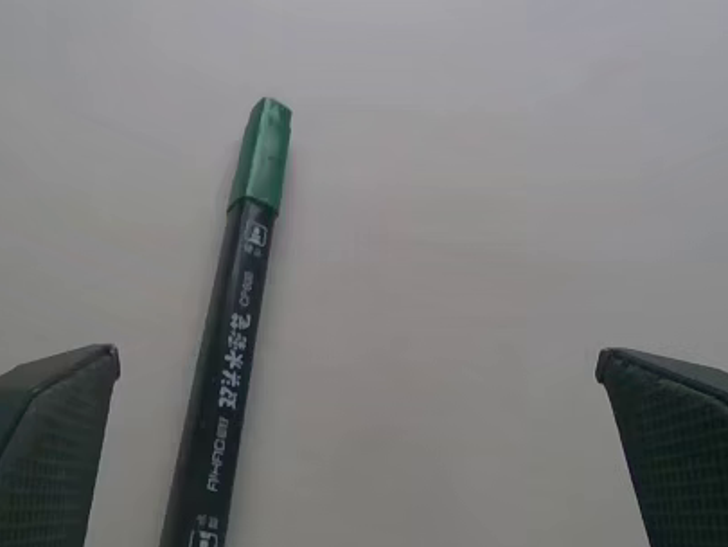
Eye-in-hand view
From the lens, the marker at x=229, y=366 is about 14.1 centimetres away.
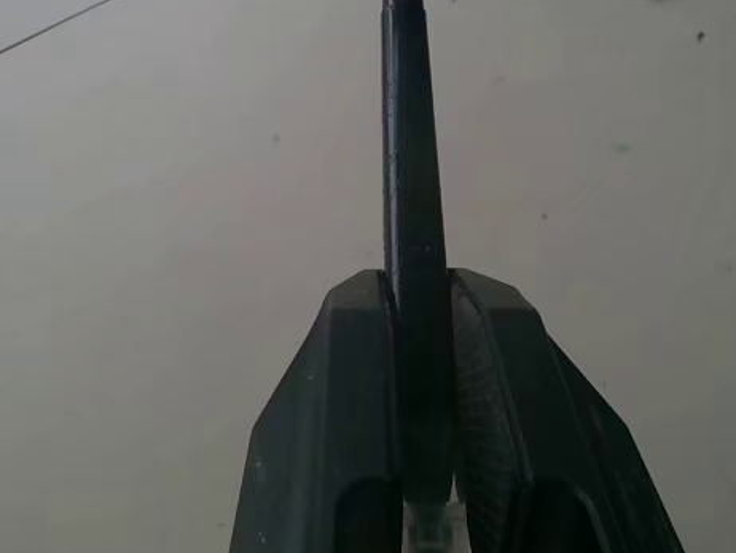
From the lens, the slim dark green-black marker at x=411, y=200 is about 9.6 centimetres away.
